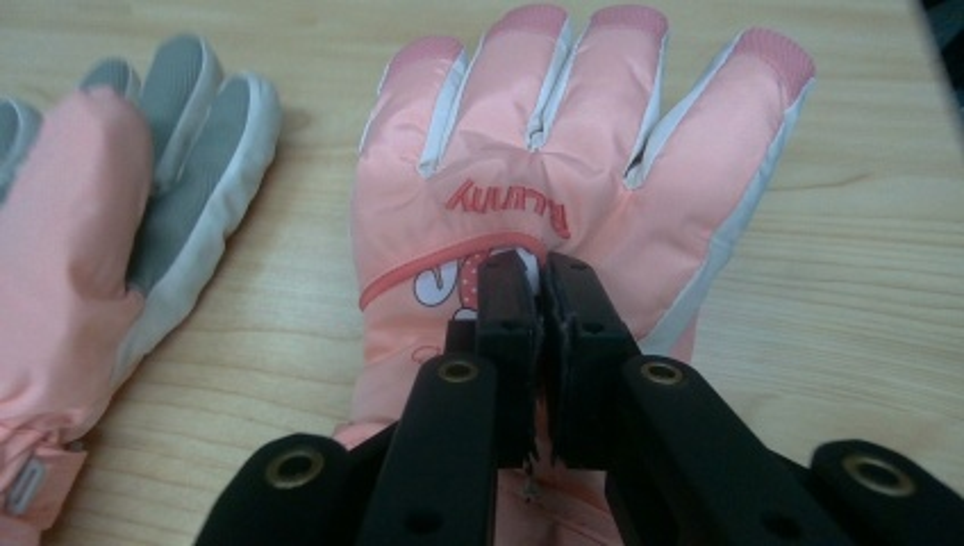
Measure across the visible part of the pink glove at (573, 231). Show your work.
Physical size ≈ 10.3 cm
Edge pixels: (354, 216), (733, 242)
Size in the image = √((733 - 354)² + (242 - 216)²) = 380 px
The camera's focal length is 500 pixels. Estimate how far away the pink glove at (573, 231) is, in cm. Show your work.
Depth = focal length · physical size / size in the image = 500 · 10.3 / 380 = 13.6 cm
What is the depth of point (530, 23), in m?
0.16
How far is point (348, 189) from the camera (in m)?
0.20
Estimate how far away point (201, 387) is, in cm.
16.3
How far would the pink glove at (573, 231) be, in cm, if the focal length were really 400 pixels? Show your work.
Depth = focal length · physical size / size in the image = 400 · 10.3 / 380 = 10.8 cm
